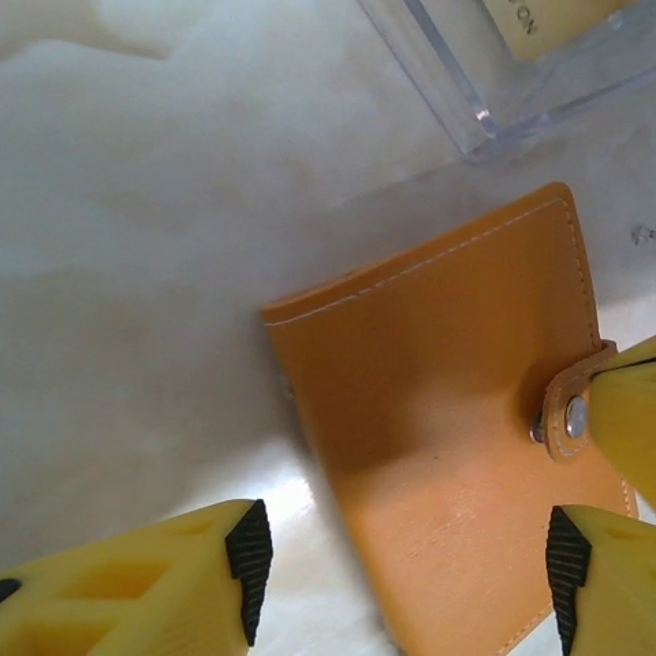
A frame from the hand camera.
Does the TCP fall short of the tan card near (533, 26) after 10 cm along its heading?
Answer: no
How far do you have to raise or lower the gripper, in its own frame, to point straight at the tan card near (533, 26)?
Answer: It's 8.1 cm up.
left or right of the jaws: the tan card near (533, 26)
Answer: Confirmed: right.
